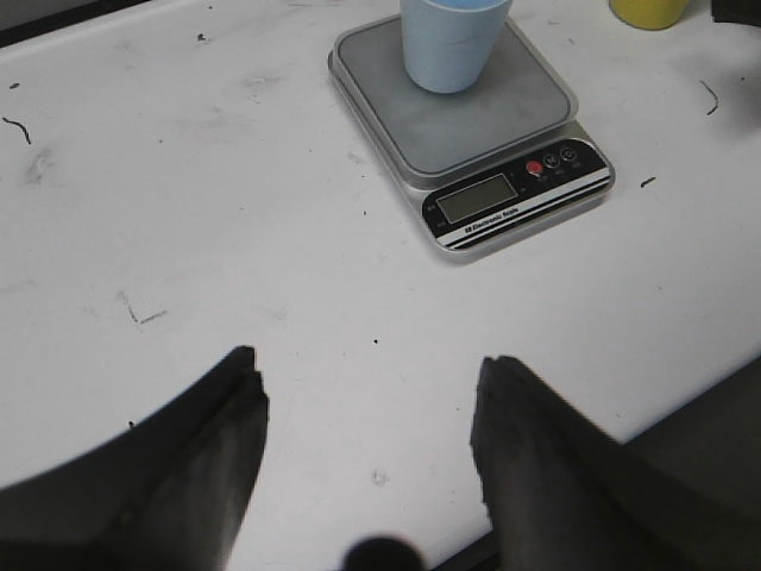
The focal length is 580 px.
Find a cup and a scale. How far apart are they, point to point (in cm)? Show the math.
Cup: pixel (447, 35), depth: about 36.1 cm
Scale: pixel (492, 161), depth: about 40.8 cm
Difference across the image: about 7.9 cm
Depth difference = 40.8 - 36.1 = 4.7 cm
Distance = sqrt(difference across the image^2 + depth difference^2) = sqrt(7.9^2 + 4.7^2) = 9.2 cm
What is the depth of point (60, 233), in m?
0.399
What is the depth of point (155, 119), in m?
0.447
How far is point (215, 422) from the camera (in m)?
0.090
